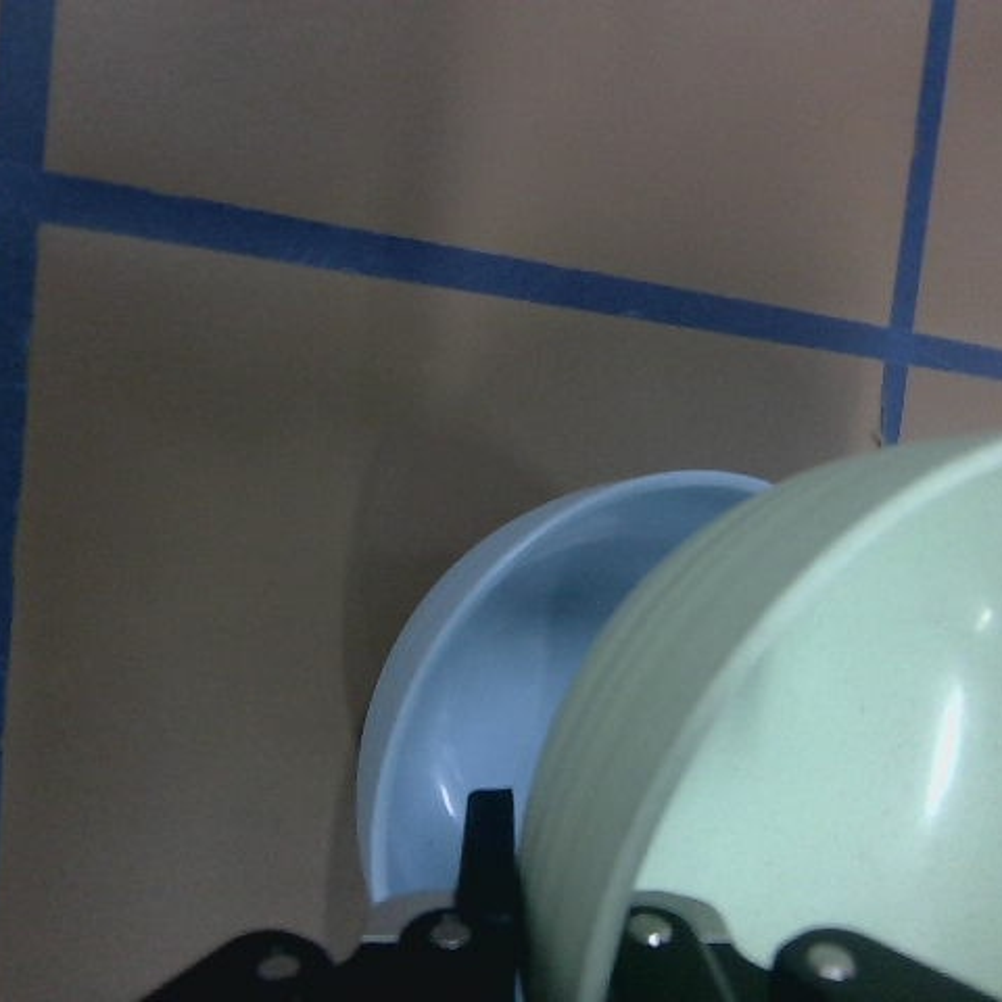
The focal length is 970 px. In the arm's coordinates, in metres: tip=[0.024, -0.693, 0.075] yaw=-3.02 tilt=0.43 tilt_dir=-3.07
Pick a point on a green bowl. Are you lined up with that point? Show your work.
Green bowl: pixel (844, 714)
Going straight down, the gripper lands at: (402, 737)
Offset right in the picture ≈ 0.062 m
Offset up in the picture ≈ 0.016 m
Picture right, in the arm's axes = (cos(yaw), sin(yaw)) = (cos(-3.02), sin(-3.02)) = (-0.993, -0.121)
Picture up, in the arm's axes = (-sin(yaw), cos(yaw)) = (0.121, -0.993)
Move = offset right × picture right + offset up × picture up = 0.062 × (-0.993, -0.121) + 0.016 × (0.121, -0.993) = (-0.060, -0.023) m
Target = tip + move = (0.024, -0.693) + (-0.060, -0.023) = (-0.036, -0.716) m
Distance to move = √((-0.060)² + (-0.023)²) = 0.064 m
Lined up (within 0.02 m)? 0.064 ≥ 0.02, so no
